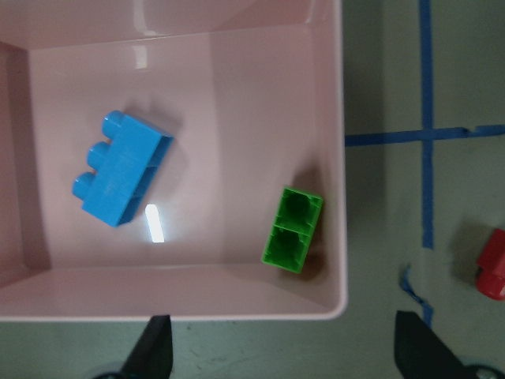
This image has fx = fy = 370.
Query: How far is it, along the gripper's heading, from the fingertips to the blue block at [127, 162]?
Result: About 168mm along the axis.
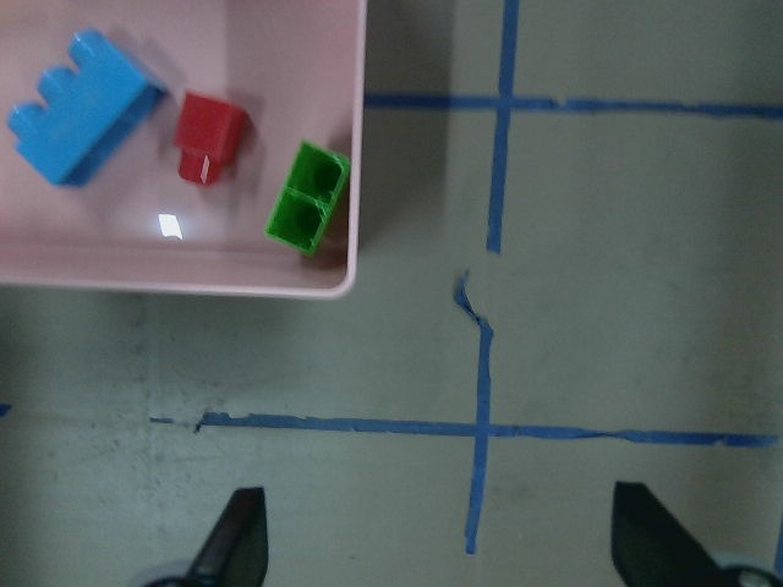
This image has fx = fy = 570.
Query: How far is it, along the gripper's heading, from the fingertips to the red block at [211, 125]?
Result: About 213mm along the axis.
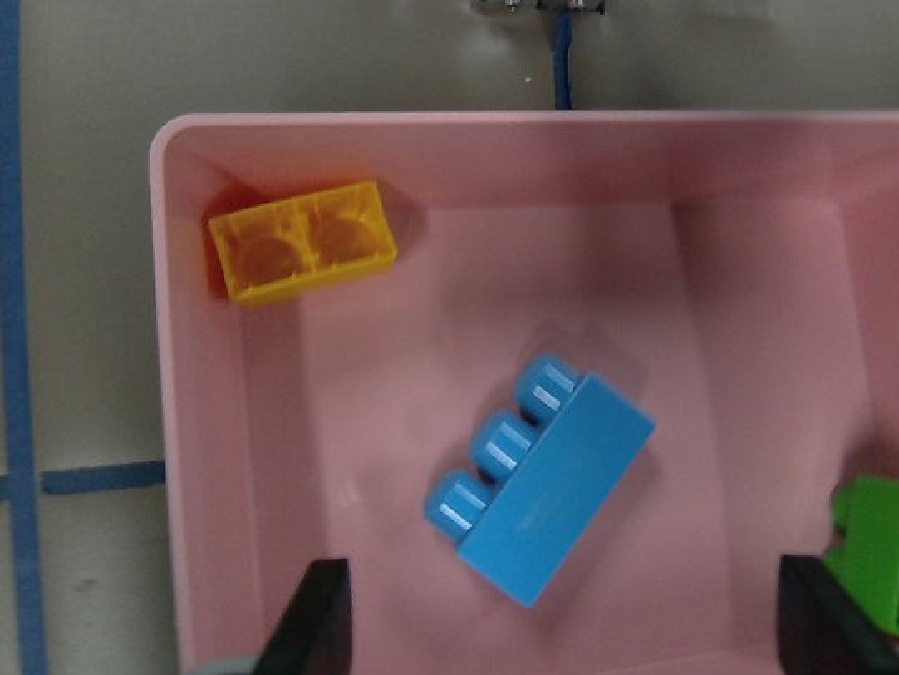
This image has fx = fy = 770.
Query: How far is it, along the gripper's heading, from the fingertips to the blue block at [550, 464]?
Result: About 160mm along the axis.
